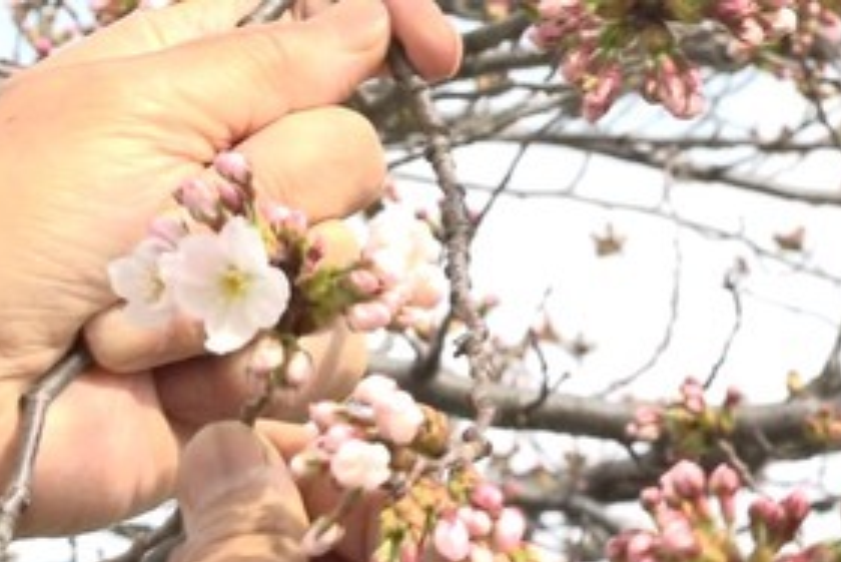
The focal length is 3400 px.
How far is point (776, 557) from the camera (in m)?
0.637
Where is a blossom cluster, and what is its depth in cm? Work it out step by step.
Pixel: (274, 271)
Opposite edges: (112, 262), (446, 284)
Size in the image = √((446 - 112)² + (284 - 262)²) = 335 px
True size ≈ 6.7 cm
Depth = focal length · true size / size in the image = 3400 · 6.7 / 335 = 68.0 cm
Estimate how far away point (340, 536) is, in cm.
66.5
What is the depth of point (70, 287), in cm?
70.8
